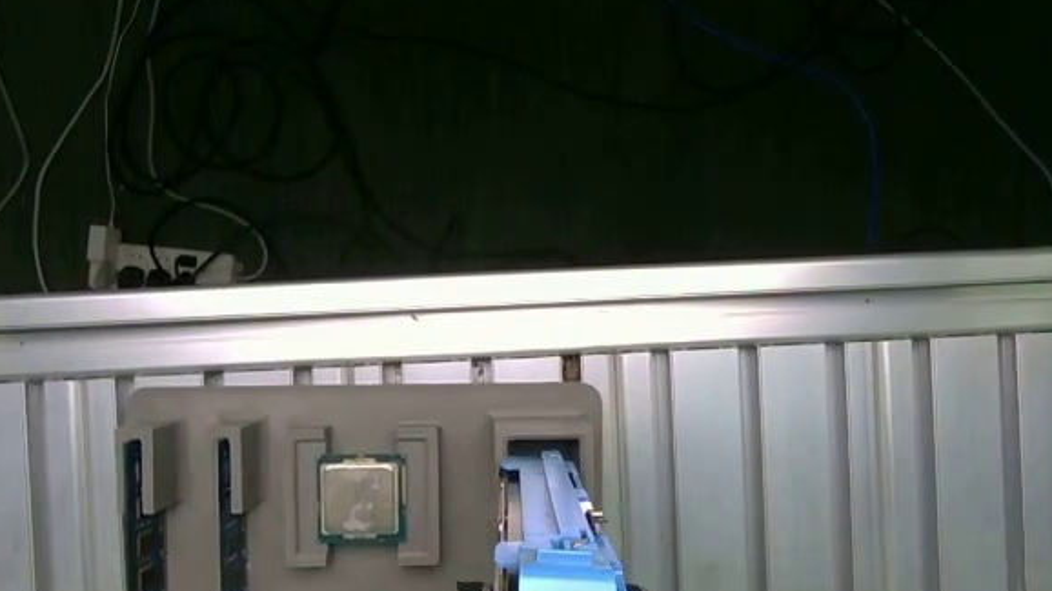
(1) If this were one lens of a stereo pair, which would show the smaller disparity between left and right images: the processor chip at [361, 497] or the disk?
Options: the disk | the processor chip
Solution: the processor chip
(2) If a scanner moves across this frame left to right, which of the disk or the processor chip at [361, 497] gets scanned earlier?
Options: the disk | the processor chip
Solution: the processor chip
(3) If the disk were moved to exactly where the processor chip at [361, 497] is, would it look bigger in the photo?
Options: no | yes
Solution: no
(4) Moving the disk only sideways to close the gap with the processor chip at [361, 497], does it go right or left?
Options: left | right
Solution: left
